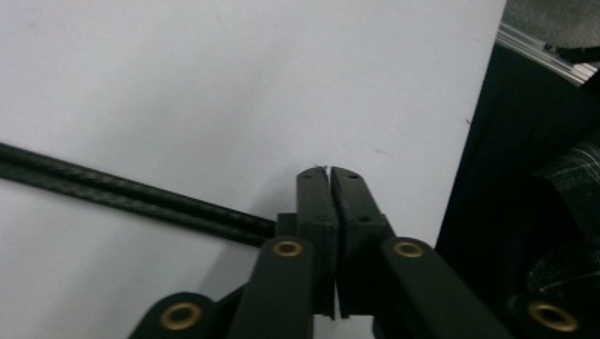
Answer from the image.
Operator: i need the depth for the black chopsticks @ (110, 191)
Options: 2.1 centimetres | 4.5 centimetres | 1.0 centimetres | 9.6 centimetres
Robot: 9.6 centimetres
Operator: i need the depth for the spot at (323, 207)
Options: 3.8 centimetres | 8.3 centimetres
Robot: 8.3 centimetres
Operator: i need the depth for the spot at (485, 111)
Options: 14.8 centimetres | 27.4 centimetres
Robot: 27.4 centimetres
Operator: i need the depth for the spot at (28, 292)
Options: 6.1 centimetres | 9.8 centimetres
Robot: 9.8 centimetres
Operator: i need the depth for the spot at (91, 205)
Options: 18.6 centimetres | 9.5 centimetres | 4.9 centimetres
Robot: 9.5 centimetres
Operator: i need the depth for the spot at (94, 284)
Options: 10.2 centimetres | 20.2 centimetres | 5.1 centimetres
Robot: 10.2 centimetres
